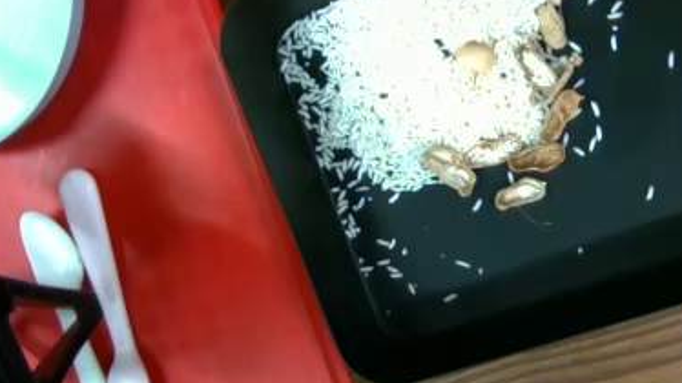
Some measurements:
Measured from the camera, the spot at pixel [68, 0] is 31.1 centimeters away.
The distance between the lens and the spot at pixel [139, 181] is 33.0 centimeters.
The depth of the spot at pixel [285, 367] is 31.7 centimeters.
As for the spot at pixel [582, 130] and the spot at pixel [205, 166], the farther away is the spot at pixel [205, 166].
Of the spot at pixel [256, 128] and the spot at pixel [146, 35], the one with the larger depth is the spot at pixel [146, 35].
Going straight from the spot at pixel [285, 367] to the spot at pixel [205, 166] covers 11.4 centimeters.
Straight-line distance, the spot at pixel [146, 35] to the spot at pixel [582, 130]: 22.2 centimeters.
